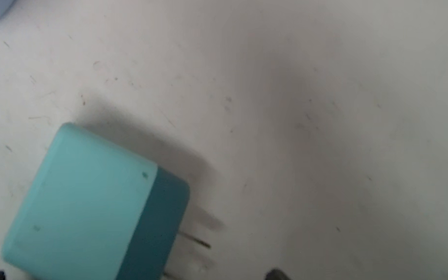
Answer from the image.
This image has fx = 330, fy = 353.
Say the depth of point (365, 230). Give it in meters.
0.169 m
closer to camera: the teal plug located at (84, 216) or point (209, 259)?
the teal plug located at (84, 216)
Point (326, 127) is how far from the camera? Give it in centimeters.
16.5 cm
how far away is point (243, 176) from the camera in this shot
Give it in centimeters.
14.3 cm
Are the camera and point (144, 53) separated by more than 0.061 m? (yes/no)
yes
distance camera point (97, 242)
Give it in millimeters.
90 mm
